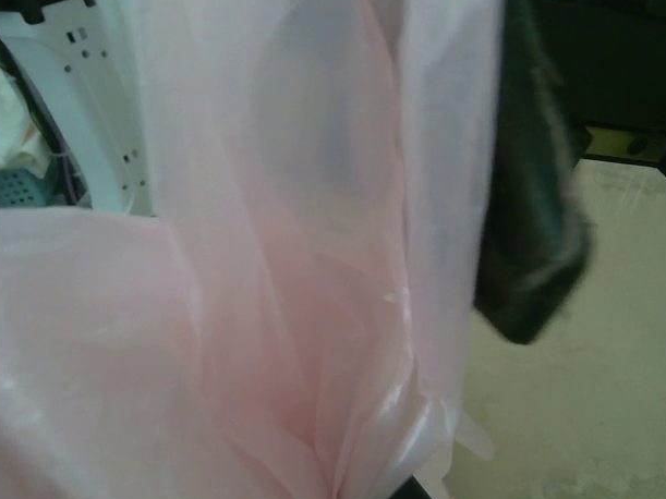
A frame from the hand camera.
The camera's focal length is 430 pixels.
the spot at [528, 376] camera depth:
41.6 cm
sensor-to-spot at [608, 482] distance:
34.1 cm
the spot at [527, 477] camera range:
34.9 cm
distance between the spot at [649, 239] and the spot at [527, 477]:
36.8 cm
less depth (the spot at [650, 331] vs the spot at [612, 434]):
the spot at [612, 434]
farthest of the spot at [539, 393] and the spot at [649, 239]:
the spot at [649, 239]
range the spot at [539, 393] to the spot at [612, 434]:
6.2 cm
